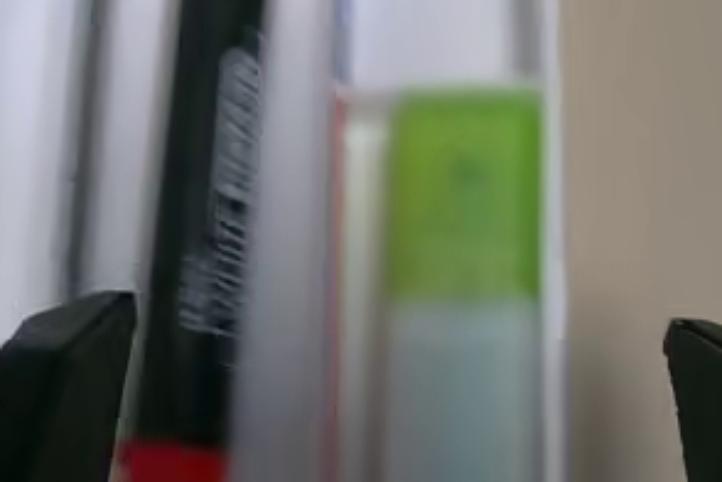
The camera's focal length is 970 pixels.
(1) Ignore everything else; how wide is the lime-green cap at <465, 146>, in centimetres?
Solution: 2.5 cm
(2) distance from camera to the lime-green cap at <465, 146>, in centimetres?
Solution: 16.7 cm
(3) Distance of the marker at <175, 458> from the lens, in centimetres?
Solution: 16.0 cm
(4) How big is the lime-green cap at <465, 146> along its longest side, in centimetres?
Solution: 3.8 cm
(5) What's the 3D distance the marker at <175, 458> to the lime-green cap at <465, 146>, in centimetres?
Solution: 7.2 cm
